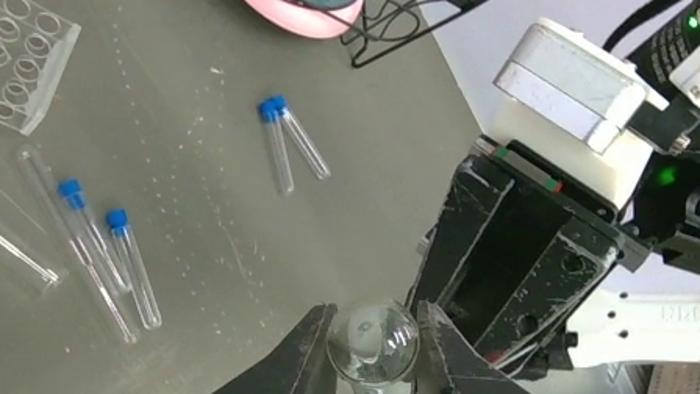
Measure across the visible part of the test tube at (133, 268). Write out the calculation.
Actual size ≈ 8.7 cm
Opposite edges: (114, 212), (154, 327)
Size in pixels = √((154 - 114)² + (327 - 212)²) = 122 px
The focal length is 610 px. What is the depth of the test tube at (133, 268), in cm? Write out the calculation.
Depth = focal length · actual size / size in pixels = 610 · 8.7 / 122 = 43.5 cm
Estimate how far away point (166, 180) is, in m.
0.469
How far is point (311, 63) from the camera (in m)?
0.601
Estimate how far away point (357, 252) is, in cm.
59.6
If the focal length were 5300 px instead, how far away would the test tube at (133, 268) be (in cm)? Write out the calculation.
Depth = focal length · actual size / size in pixels = 5300 · 8.7 / 122 = 378.0 cm
